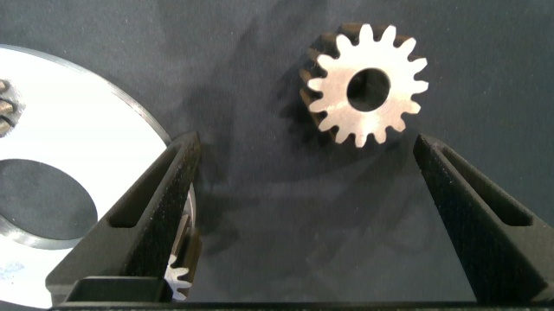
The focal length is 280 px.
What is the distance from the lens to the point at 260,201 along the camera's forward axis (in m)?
0.14

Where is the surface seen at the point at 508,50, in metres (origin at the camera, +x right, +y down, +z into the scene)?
(0.092, -0.043, 0.112)

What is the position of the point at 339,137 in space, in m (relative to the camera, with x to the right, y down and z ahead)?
(0.023, -0.007, 0.108)

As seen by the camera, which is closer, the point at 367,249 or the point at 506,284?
the point at 506,284

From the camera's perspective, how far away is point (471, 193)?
3.47 inches

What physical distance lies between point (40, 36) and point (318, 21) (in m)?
0.10

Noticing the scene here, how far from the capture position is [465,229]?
0.294ft

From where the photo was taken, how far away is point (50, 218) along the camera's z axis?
131 millimetres

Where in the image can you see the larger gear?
[368, 86]

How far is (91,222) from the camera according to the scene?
0.435 feet

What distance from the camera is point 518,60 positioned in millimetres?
114

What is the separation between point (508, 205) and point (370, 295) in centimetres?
11.6

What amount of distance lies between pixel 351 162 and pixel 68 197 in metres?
0.13

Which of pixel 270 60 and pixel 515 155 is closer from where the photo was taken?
pixel 270 60

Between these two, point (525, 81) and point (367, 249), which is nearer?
point (525, 81)

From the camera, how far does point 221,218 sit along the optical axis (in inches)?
5.50

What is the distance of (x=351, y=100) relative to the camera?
0.11 m

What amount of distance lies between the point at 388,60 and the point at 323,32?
26 millimetres
